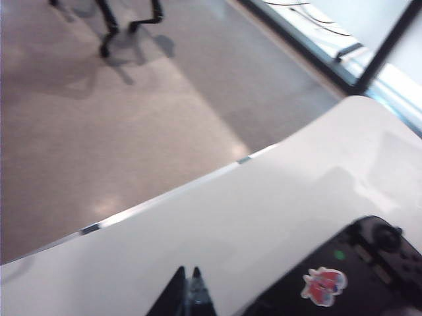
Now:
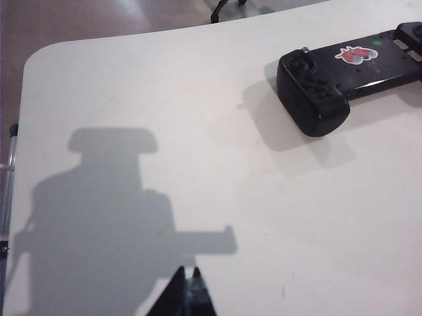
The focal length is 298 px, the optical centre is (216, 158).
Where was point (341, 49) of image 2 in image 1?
[304, 278]
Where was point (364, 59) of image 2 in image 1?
[333, 293]
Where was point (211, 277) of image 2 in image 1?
out of view
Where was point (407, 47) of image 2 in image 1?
[370, 256]
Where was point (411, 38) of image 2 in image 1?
[375, 249]
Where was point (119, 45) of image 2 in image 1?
out of view
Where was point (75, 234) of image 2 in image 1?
out of view
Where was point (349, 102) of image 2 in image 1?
out of view
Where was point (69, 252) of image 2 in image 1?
out of view
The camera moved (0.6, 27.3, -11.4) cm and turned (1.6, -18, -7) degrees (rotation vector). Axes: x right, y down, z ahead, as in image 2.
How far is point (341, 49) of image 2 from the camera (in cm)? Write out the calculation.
Same point in image 1: (304, 278)
Lens distortion: small
Corrected for the turn = (304, 278) rotated by (-1.6, 18, 7) degrees = (402, 325)
Shift in y = 325 - 49 = 276 px
Pixels from centre = 325 - 158 = 167 px
Depth = (focal length · move down - pixels from centre · move ahead) / shift = (298 · 27.3 - 167 · (-11.4)) / 276 = (8135.4 - (-1903.8)) / 276 = 10039.2 / 276 = 36.4 cm
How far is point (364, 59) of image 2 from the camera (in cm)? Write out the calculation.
Same point in image 1: (333, 293)
Lens distortion: small
Corrected for the turn = (333, 293) rotated by (-1.6, 18, 7) degrees = (440, 353)
Shift in y = 353 - 59 = 294 px
Pixels from centre = 353 - 158 = 195 px
Depth = (focal length · move down - pixels from centre · move ahead) / shift = (298 · 27.3 - 195 · (-11.4)) / 294 = (8135.4 - (-2223)) / 294 = 10358.4 / 294 = 35.2 cm
